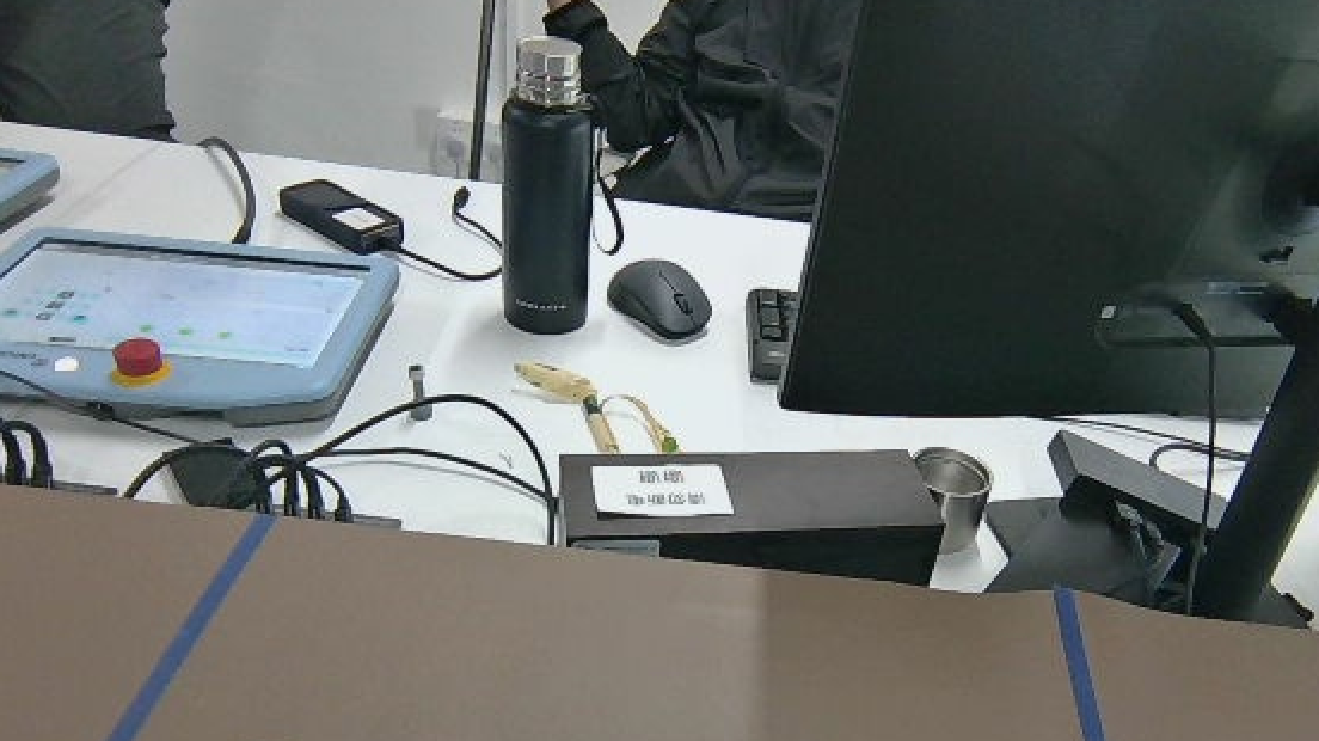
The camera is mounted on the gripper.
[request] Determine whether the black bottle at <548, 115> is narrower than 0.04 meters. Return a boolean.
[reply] false
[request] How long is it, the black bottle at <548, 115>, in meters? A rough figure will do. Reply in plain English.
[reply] Measured along its longest side, the black bottle at <548, 115> is about 0.23 meters.
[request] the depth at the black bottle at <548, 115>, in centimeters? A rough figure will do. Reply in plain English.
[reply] In this image, the depth of the black bottle at <548, 115> is roughly 82 centimeters.
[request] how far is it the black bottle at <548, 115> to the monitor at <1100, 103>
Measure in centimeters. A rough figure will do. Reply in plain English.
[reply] The black bottle at <548, 115> and the monitor at <1100, 103> sit about 44 centimeters from each other.
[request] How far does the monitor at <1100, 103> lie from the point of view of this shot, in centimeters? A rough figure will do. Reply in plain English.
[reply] The estimated depth of the monitor at <1100, 103> from the camera is 53 centimeters.
